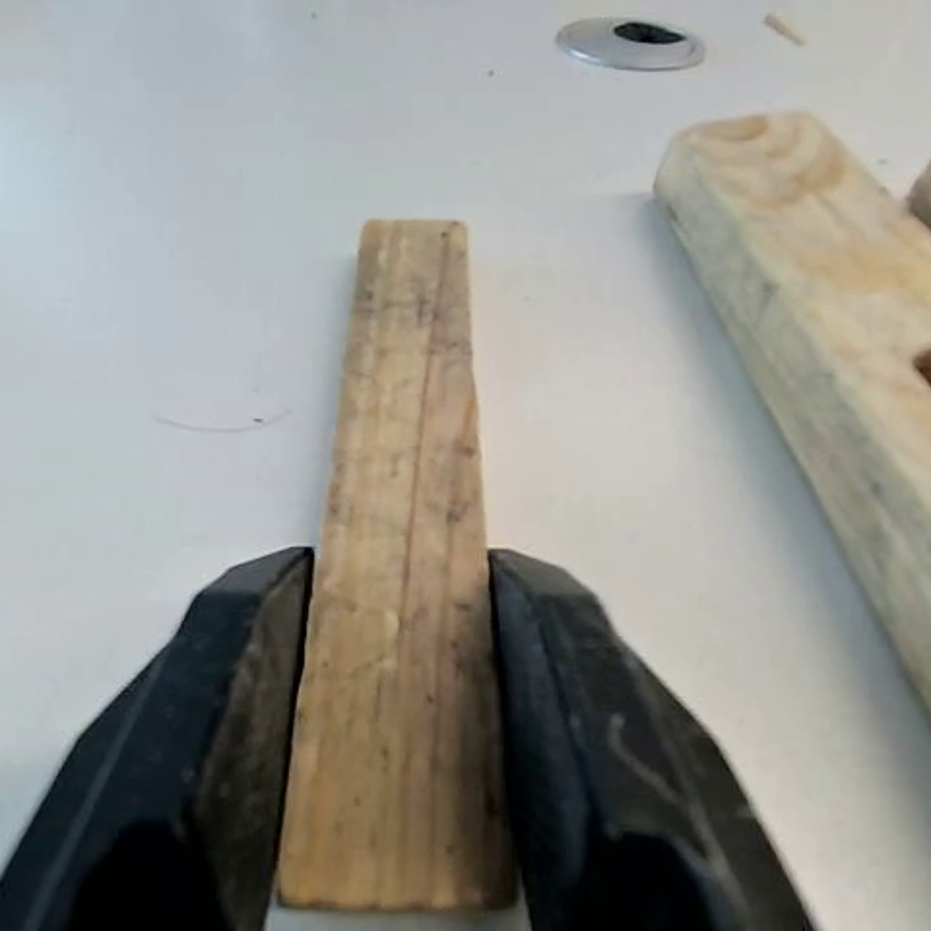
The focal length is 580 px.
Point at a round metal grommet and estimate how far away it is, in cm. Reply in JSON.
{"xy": [631, 43], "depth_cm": 24.1}
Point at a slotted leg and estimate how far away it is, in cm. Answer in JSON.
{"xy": [834, 367], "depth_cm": 10.7}
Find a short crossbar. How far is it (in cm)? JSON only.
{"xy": [406, 445], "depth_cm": 10.9}
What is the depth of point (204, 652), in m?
0.065
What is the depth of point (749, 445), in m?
0.125
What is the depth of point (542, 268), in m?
0.160
